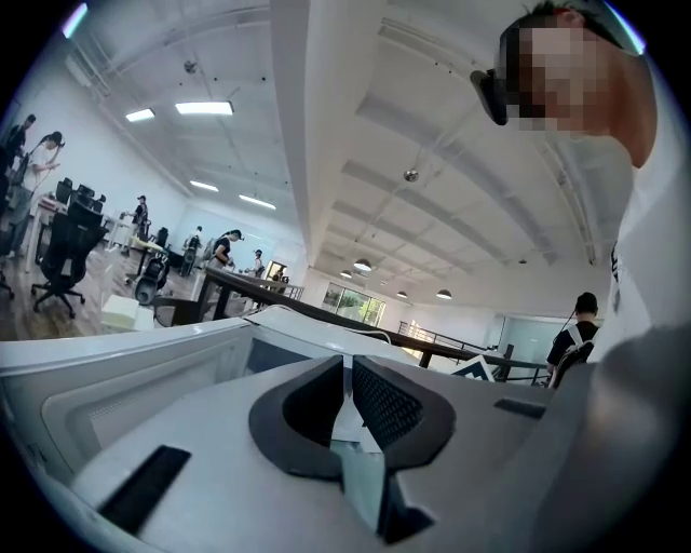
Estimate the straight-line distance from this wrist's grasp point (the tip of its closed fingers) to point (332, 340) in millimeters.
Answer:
306

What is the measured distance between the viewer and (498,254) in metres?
3.817

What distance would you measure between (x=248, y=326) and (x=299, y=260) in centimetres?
557.0

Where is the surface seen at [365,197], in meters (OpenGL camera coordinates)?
(0.452, 2.071, -4.028)

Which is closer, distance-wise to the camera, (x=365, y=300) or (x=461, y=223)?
(x=461, y=223)

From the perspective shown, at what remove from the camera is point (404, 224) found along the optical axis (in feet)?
14.963

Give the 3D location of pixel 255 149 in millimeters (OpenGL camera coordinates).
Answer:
(-2232, 3043, -3033)

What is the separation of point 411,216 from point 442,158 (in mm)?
2050

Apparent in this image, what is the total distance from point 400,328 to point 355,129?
21.232 feet

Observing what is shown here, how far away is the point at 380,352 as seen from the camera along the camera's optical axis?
42.3 cm

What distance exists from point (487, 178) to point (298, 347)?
3.541 m

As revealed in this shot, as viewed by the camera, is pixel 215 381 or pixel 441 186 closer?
pixel 215 381

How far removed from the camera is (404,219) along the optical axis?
4.365 meters

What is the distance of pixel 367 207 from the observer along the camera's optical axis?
14.633 ft

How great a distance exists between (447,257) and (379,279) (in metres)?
2.726

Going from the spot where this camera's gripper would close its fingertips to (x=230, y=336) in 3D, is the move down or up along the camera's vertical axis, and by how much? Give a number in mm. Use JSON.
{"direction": "down", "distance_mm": 48}

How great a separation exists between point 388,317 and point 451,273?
3154mm

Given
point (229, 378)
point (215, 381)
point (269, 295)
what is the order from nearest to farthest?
point (215, 381) < point (229, 378) < point (269, 295)

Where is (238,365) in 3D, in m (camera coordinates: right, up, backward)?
(-0.228, -0.186, -0.275)

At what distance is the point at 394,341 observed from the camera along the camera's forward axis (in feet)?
3.323

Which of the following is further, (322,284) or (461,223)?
(322,284)

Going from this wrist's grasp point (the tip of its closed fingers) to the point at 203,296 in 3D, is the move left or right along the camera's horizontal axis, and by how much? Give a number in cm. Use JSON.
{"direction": "left", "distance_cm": 90.2}

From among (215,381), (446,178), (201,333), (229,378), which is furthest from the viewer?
(446,178)

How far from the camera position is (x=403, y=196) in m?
3.432

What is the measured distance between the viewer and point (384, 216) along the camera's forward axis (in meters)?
4.552

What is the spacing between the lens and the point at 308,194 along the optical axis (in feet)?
6.385

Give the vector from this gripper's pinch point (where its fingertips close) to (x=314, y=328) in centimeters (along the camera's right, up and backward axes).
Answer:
(-10.2, -9.6, -33.2)
